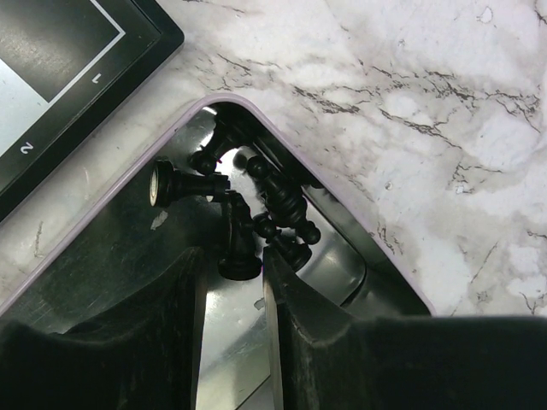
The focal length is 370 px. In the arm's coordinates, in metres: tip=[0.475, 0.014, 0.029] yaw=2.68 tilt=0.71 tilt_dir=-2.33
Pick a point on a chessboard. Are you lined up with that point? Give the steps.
Chessboard: at (11, 72)
Spot straight below the gripper: (233, 254)
Gap right in the image ≈ -0.069 m
Gap up in the image ≈ 0.067 m
Image right, in the arm's axes = (cos(yaw), sin(yaw)) = (cos(2.68), sin(2.68)) = (-0.895, 0.445)
Image up, in the arm's axes = (-sin(yaw), cos(yaw)) = (-0.445, -0.895)
Move = gap right × image right + gap up × image up = -0.069 × (-0.895, 0.445) + 0.067 × (-0.445, -0.895) = (0.032, -0.091) m
New position = tip + move = (0.475, 0.014) + (0.032, -0.091) = (0.507, -0.077) m
Length of the move = √(0.032² + (-0.091)²) = 0.096 m
Lined up (within 0.02 m)? 0.096 ≥ 0.02, so no
